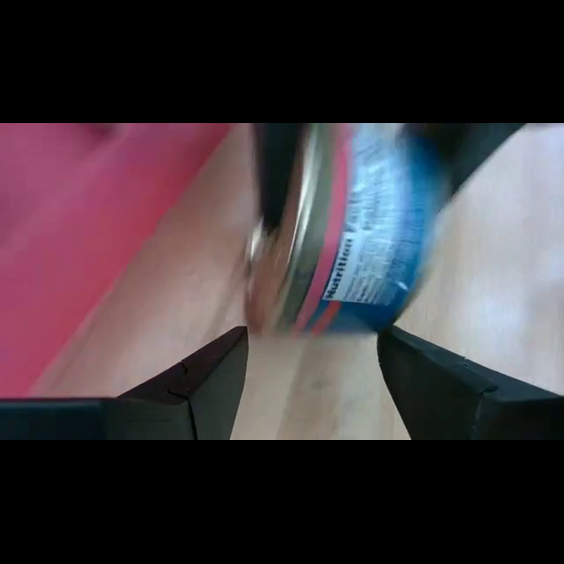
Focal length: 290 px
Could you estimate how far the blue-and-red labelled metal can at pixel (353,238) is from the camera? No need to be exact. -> ~78 mm
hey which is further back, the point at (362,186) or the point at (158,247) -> the point at (158,247)
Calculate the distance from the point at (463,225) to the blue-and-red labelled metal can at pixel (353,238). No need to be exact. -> ~150 mm
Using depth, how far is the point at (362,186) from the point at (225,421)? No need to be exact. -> ~76 mm
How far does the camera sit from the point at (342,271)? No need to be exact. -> ~80 mm
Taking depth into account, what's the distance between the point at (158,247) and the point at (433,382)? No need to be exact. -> ~130 mm
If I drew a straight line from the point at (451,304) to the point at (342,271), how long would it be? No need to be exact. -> ~120 mm
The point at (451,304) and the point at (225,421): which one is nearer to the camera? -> the point at (225,421)
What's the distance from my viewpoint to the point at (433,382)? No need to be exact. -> ~71 mm
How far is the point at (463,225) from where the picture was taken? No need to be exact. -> ~188 mm
